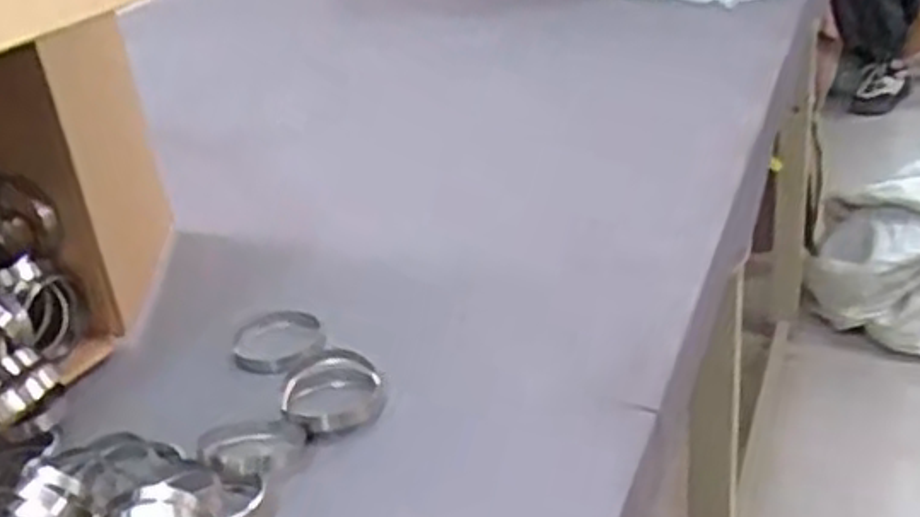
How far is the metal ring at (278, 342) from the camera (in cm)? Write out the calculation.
Opposite edges: (232, 342), (325, 342)
True size ≈ 7.4 cm
Apparent size = 325 − 232 = 93 px
Focal length ≈ 1020 px
Depth = focal length × true size ÷ apparent size = 1020 × 7.4 ÷ 93 = 81.2 cm
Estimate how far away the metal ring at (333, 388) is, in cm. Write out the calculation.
Opposite edges: (281, 395), (386, 395)
True size ≈ 7.5 cm
Apparent size = 386 − 281 = 105 px
Depth = focal length × true size ÷ apparent size = 1020 × 7.5 ÷ 105 = 72.9 cm
